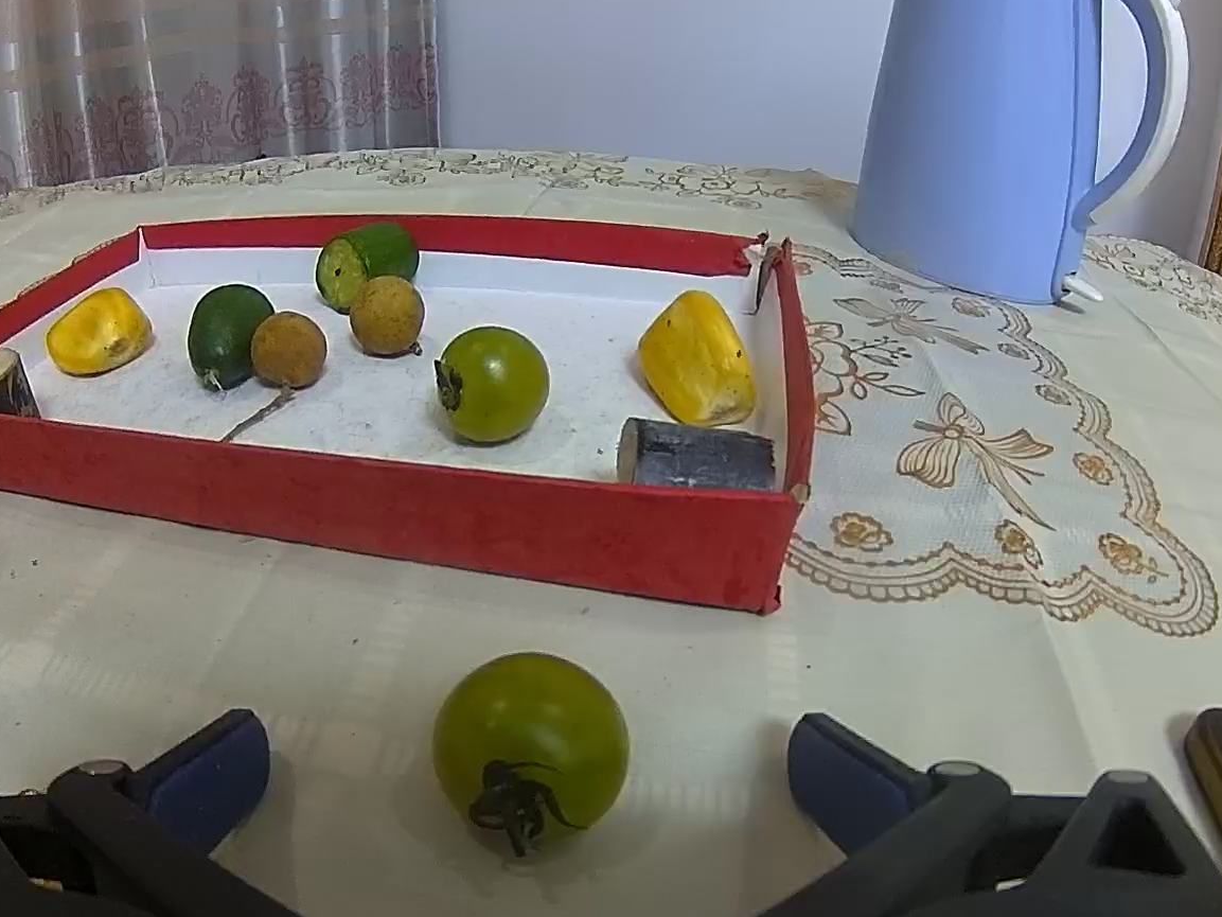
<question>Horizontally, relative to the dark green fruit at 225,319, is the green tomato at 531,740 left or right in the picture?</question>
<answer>Right</answer>
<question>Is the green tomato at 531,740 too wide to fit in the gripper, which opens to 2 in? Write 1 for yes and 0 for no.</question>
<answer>0</answer>
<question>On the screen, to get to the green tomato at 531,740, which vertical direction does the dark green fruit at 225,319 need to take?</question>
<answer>Down</answer>
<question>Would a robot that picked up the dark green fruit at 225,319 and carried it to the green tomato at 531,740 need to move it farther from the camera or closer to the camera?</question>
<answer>Closer</answer>
